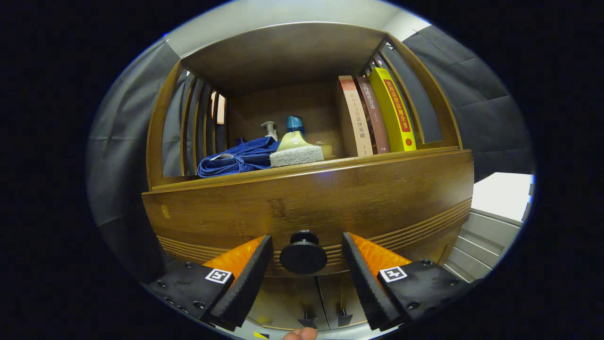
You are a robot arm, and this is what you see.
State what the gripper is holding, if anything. nothing; its jaws are open around a dark knob
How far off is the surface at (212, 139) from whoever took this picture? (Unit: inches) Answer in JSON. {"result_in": 17.1}
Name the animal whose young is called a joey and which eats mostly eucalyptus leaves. the koala
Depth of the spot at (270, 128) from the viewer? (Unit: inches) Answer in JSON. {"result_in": 20.8}
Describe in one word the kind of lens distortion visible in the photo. fisheye
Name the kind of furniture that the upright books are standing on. a wooden cabinet with an open shelf
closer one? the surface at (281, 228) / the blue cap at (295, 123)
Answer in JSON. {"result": "surface at (281, 228)"}
